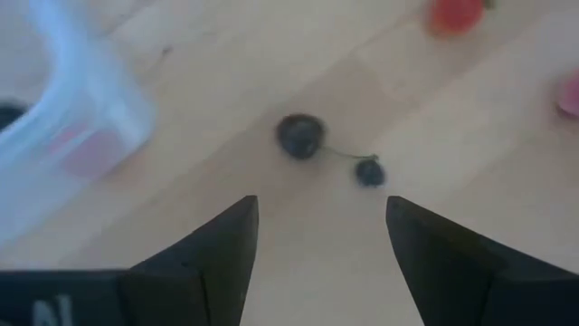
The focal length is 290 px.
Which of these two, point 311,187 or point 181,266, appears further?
point 311,187

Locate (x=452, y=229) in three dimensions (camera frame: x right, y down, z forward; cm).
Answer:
(4.3, 1.7, 7.7)

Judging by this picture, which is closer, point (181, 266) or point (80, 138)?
point (181, 266)

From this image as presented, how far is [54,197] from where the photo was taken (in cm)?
16.0

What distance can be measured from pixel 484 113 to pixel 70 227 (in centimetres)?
23.5

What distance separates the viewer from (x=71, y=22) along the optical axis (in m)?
0.167

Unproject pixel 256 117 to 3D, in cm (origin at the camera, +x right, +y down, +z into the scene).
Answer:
(-1.8, -2.5, 16.2)

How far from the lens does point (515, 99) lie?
15.9cm

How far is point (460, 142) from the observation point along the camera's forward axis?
0.159m

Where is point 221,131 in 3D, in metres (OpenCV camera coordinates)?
(-0.038, -0.017, 0.162)

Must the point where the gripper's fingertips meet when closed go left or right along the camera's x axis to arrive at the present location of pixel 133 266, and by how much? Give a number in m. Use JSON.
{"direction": "left", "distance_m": 0.042}

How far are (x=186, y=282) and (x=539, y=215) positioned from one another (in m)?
0.181

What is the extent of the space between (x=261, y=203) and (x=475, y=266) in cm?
11.1

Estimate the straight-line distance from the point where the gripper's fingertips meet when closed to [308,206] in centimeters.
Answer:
4.9

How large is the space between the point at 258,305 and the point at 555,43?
0.216 m

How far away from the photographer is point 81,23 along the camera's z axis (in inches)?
6.60

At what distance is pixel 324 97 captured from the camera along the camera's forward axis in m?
0.162

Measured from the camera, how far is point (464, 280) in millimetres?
65

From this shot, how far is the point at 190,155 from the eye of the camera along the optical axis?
0.161m

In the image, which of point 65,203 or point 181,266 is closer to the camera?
point 181,266

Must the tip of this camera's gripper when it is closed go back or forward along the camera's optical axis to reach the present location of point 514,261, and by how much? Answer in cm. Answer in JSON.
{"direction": "back", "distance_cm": 4.8}

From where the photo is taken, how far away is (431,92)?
0.161 metres

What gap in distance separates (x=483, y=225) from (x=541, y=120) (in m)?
0.066

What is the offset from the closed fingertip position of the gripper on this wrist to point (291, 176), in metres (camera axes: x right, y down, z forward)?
(-0.009, -0.012, 0.050)

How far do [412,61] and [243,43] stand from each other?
0.095 m
